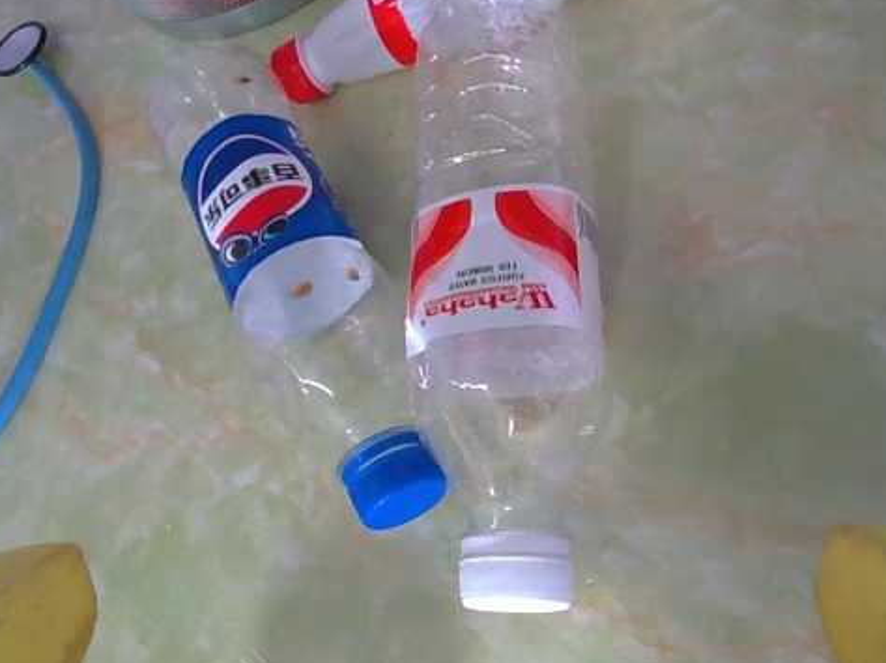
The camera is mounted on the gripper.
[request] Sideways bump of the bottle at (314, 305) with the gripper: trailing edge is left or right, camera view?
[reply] Right
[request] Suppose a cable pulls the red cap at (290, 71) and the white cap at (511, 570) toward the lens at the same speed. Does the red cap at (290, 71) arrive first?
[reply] No
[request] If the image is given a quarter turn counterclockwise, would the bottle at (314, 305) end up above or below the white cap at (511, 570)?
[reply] Below
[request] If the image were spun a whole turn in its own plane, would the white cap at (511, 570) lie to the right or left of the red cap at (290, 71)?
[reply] Right
